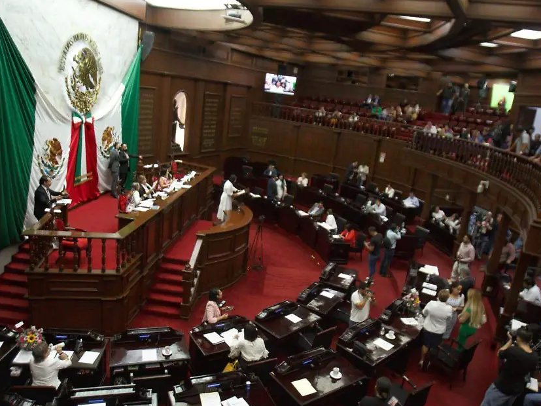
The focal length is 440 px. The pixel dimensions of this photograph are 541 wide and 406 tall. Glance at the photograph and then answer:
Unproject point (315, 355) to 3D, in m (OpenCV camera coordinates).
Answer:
(0.65, 2.19, 6.23)

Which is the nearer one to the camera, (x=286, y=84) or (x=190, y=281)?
(x=190, y=281)

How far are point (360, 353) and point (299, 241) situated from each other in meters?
7.71

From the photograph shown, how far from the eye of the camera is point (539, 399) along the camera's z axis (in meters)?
6.05

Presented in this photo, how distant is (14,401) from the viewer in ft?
17.1

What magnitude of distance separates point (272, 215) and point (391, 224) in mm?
4597

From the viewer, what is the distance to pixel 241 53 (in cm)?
2044

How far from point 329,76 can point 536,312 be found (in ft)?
65.0

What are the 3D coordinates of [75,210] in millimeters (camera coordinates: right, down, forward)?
(-4749, 188, 10755)

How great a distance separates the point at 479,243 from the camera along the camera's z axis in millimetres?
13466

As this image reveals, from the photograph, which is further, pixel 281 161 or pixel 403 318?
pixel 281 161

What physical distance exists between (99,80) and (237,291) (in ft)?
21.2

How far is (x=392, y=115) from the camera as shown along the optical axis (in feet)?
64.1

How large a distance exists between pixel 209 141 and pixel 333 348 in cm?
1294

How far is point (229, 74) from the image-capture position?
19.5m

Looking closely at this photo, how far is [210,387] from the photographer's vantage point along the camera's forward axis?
5.35 meters

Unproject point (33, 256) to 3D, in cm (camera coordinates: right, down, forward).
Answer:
(-388, 88, 725)

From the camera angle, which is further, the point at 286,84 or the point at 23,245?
the point at 286,84

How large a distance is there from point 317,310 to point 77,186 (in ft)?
22.4

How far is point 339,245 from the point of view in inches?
482

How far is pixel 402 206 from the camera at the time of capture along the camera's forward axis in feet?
50.2

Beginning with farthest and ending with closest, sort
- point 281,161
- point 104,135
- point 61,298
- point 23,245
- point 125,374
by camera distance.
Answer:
point 281,161, point 104,135, point 23,245, point 61,298, point 125,374

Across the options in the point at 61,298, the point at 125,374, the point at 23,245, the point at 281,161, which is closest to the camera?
the point at 125,374
